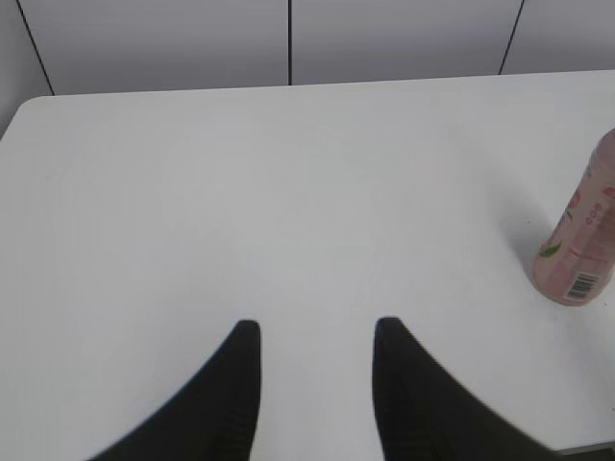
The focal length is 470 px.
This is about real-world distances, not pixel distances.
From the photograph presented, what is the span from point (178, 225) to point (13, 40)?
1.114ft

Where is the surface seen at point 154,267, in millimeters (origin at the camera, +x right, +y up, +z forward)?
(-128, -41, 387)

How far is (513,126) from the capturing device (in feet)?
1.80

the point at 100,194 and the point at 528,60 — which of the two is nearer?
the point at 100,194

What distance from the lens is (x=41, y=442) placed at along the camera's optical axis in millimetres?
290

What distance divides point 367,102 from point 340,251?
0.821 feet

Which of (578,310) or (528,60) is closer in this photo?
(578,310)

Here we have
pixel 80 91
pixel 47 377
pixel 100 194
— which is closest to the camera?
pixel 47 377

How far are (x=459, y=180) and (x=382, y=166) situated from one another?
7.8 centimetres

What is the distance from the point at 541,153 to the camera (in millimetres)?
511

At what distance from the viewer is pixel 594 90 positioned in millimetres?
614

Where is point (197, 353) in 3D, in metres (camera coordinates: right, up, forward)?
(-0.079, -0.096, 0.333)

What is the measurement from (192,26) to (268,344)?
42.6 cm

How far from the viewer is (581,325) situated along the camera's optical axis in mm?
356

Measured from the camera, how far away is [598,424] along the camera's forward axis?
302mm

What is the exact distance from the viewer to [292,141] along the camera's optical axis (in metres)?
0.52

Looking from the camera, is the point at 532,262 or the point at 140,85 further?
the point at 140,85

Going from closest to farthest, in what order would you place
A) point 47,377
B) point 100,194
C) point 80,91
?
point 47,377 → point 100,194 → point 80,91

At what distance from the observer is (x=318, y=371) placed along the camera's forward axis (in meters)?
0.32

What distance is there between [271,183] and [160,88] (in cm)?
27.3

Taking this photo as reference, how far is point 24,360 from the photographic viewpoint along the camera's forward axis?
0.33 metres

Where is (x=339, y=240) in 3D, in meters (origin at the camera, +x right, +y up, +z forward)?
(0.026, -0.020, 0.412)

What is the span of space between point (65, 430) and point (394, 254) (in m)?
0.27
